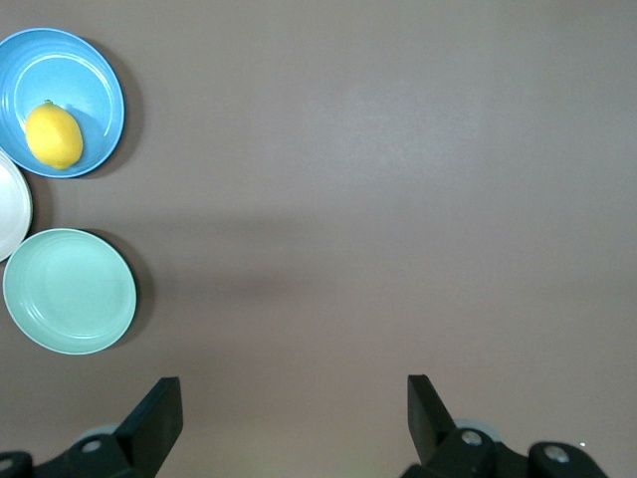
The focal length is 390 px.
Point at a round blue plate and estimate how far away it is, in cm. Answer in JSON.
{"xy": [91, 75], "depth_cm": 54.1}
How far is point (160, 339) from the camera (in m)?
0.617
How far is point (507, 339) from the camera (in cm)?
61.8
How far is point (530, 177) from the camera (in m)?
0.572
